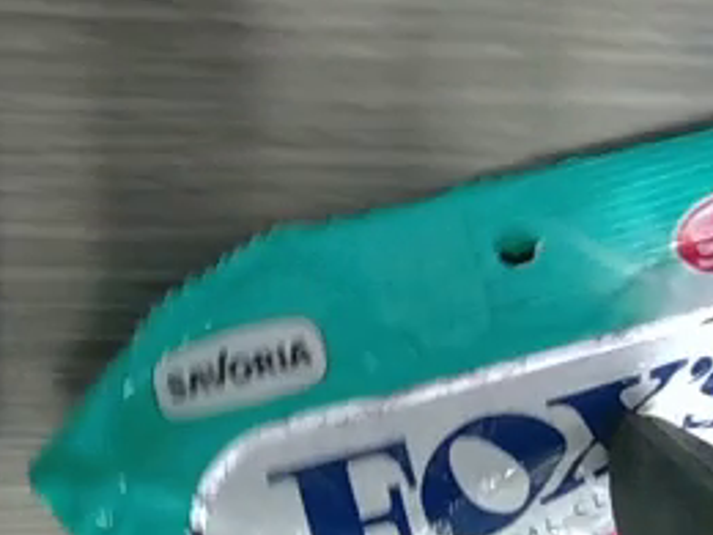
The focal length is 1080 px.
By my estimate, the teal pouch at (525, 489) is 14.2cm from the camera.
The photo places the spot at (253, 187) at a depth of 14.3cm.
In camera coordinates, the spot at (42, 264) has a depth of 14.1cm.
